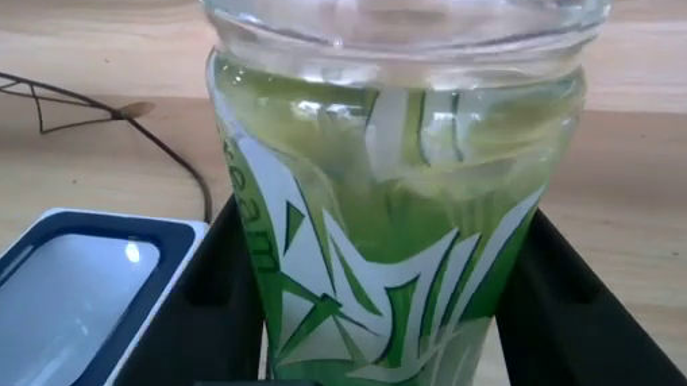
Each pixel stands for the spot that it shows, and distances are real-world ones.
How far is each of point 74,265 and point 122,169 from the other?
0.732 feet

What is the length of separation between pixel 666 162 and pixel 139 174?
39.1cm

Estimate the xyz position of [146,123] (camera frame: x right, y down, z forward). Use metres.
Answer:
(-0.202, -0.071, 0.452)

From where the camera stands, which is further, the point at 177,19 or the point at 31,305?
the point at 177,19

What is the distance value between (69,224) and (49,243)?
0.011m

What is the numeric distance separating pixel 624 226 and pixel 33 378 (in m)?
0.285

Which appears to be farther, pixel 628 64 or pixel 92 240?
pixel 628 64

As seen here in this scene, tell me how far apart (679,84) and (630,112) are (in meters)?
0.035

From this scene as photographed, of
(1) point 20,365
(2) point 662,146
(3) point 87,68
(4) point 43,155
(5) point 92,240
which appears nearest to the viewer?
(1) point 20,365

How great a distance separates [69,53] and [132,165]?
0.231 metres

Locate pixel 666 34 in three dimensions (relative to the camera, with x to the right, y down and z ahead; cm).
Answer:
(22.9, -11.3, 31.2)

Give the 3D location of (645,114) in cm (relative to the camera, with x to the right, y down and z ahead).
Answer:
(23.3, -6.1, 34.0)

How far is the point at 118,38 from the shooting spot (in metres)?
0.477

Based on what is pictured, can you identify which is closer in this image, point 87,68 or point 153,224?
point 153,224

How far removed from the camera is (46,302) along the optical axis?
0.167 metres

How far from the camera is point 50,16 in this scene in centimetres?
48.6

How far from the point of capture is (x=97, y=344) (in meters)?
0.151

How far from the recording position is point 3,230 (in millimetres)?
328

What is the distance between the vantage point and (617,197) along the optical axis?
0.269 meters

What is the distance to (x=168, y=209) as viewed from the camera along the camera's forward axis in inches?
12.68

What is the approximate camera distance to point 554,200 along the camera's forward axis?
276 mm

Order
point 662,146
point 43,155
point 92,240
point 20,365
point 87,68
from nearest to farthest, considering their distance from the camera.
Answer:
point 20,365 → point 92,240 → point 662,146 → point 43,155 → point 87,68

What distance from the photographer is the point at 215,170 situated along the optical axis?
0.362 m
